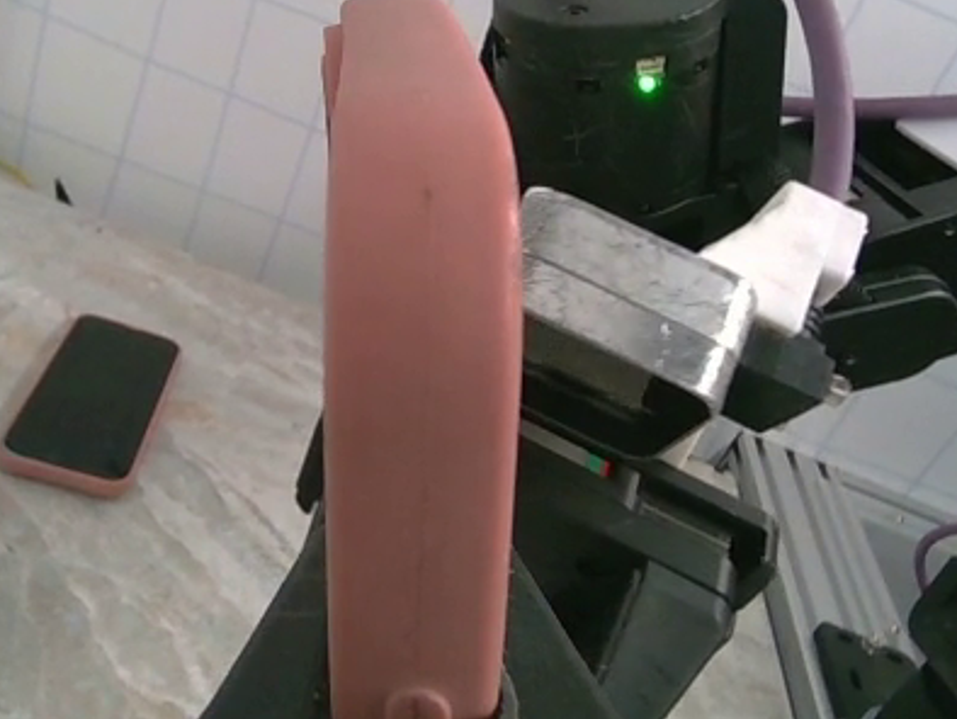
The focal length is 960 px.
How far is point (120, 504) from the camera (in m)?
0.513
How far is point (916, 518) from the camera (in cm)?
79.7
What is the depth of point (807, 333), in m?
0.153
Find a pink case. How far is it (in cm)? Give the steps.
Pixel: (93, 402)
Edge pixels: (32, 385), (154, 429)
Apparent size = √((154 − 32)² + (429 − 385)²) = 130 px
True size ≈ 7.4 cm
Depth = focal length × true size ÷ apparent size = 960 × 7.4 ÷ 130 = 54.6 cm
